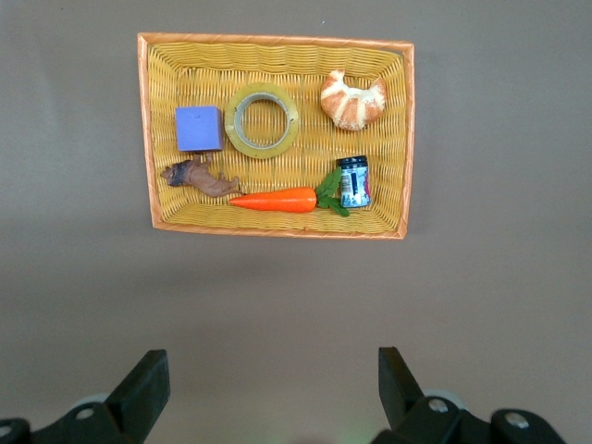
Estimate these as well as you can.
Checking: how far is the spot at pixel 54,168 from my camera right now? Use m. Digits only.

0.599

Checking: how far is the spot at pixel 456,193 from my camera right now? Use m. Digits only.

0.603

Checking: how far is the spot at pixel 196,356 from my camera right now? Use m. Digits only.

0.660

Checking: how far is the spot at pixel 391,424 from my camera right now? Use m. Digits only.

0.125

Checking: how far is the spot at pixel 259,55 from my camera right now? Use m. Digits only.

0.525

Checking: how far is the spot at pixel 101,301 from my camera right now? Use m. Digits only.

0.641

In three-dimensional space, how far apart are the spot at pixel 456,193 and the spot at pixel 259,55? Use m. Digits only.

0.388

